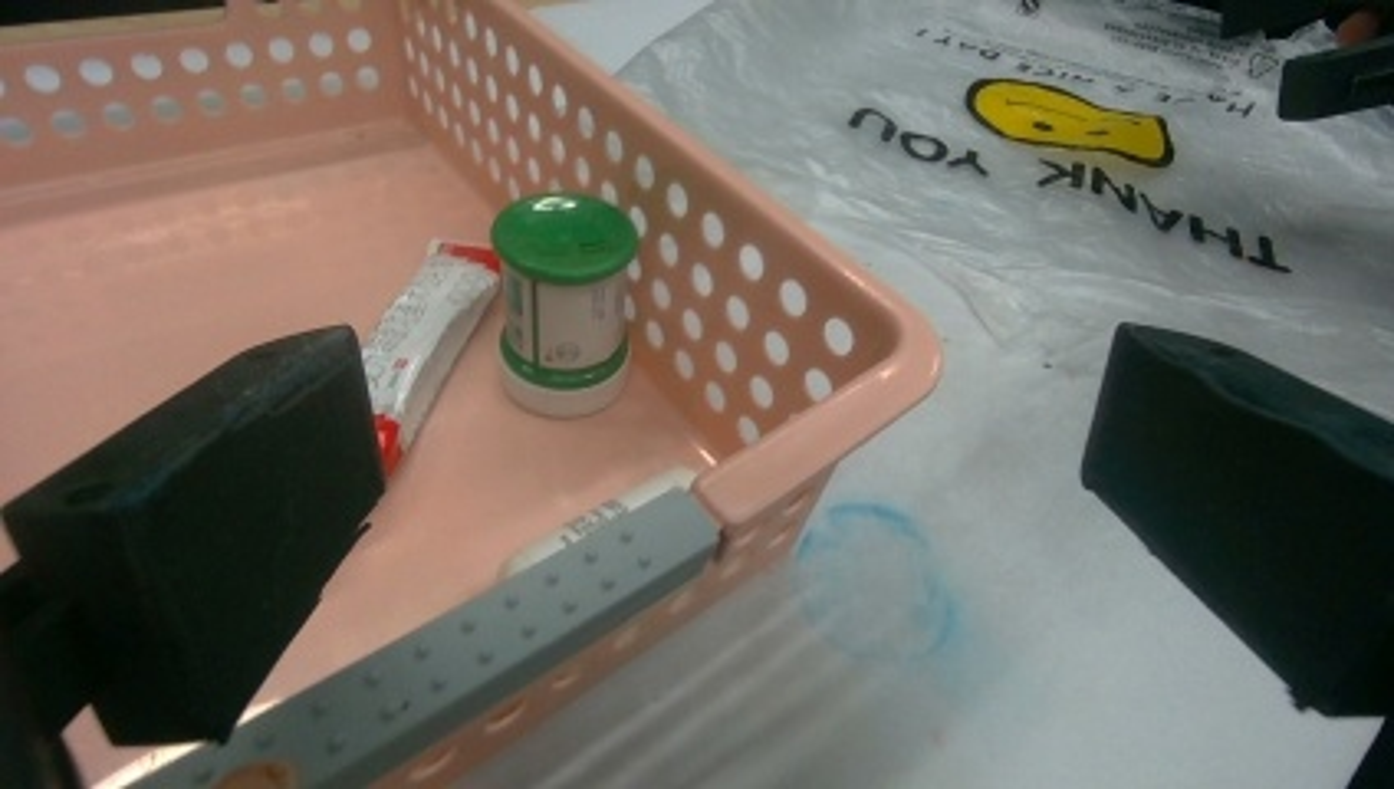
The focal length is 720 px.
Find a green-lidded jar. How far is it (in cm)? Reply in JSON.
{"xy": [563, 238], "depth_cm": 19.2}
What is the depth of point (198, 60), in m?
0.264
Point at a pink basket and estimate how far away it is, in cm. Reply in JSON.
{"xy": [248, 149], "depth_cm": 28.8}
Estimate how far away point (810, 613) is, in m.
0.189
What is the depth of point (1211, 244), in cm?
34.1
